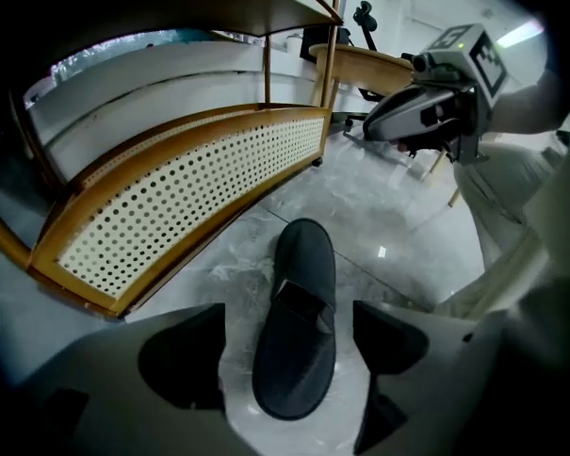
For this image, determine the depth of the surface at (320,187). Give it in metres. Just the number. 0.395
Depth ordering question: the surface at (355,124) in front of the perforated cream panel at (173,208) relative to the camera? no
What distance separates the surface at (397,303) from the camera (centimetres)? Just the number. 20.5
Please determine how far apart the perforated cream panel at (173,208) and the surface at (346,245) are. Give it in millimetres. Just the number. 305
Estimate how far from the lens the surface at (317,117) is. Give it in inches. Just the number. 12.1
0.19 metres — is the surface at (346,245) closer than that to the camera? no
